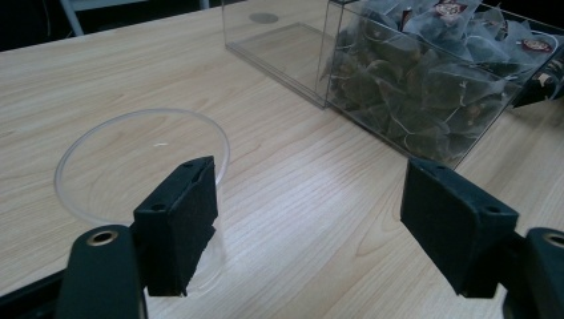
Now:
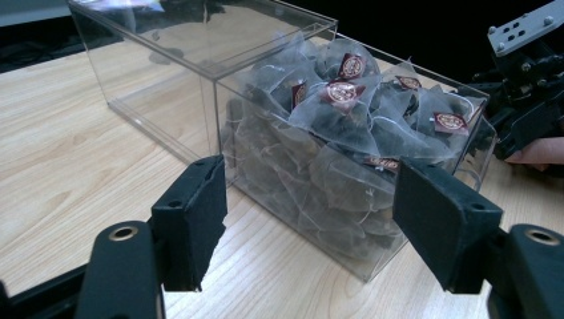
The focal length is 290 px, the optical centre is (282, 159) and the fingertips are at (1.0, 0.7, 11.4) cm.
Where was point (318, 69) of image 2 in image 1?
[422, 2]
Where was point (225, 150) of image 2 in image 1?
[331, 73]
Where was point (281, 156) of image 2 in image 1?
[383, 71]
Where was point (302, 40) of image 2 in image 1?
out of view
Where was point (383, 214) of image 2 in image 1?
[468, 110]
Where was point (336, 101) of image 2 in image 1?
[443, 15]
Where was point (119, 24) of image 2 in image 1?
out of view
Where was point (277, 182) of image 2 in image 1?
[376, 96]
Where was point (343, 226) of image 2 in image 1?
[431, 126]
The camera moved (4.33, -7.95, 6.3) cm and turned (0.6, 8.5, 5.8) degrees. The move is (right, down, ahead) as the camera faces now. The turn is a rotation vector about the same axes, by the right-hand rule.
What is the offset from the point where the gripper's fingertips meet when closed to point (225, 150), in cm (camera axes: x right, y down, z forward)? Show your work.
In image 1: (331, 73)
Lens distortion: small
Corrected for the turn = (331, 73) rotated by (-0.6, -8.5, -5.8) degrees = (279, 75)
Parallax in y = 75 - 150 = -75 px
Pixels from centre = 75 - 159 = -84 px
Depth = (focal length * move down - pixels from centre * move ahead) / parallax = (290 * (-7.95) - (-84) * 6.3) / (-75) = (-2305.5 - (-529.2)) / (-75) = -1776.3 / (-75) = 23.7 cm
Right of the camera = (x - centre x) * depth / focal length = (225 - 282) * 23.7 / 290 = -4.7 cm
Down from the camera = (y - centre y) * depth / focal length = (150 - 159) * 23.7 / 290 = -0.7 cm
From the fingertips = (right, down, depth) - fingertips = (-4.7, -0.7, 23.7) - (1.0, 0.7, 11.4) = (-5.7, -1.4, 12.3) cm
Between the fingers? no
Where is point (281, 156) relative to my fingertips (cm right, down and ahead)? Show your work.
In image 1: (383, 71)
Lens distortion: small
Corrected for the turn = (383, 71) rotated by (-0.6, -8.5, -5.8) degrees = (328, 70)
Parallax in y = 70 - 156 = -86 px
Pixels from centre = 70 - 159 = -89 px
Depth = (focal length * move down - pixels from centre * move ahead) / parallax = (290 * (-7.95) - (-89) * 6.3) / (-86) = (-2305.5 - (-560.7)) / (-86) = -1744.8 / (-86) = 20.3 cm
Right of the camera = (x - centre x) * depth / focal length = (281 - 282) * 20.3 / 290 = -0.1 cm
Down from the camera = (y - centre y) * depth / focal length = (156 - 159) * 20.3 / 290 = -0.2 cm
From the fingertips = (right, down, depth) - fingertips = (-0.1, -0.2, 20.3) - (1.0, 0.7, 11.4) = (-1.1, -0.9, 8.9) cm
Between the fingers? no
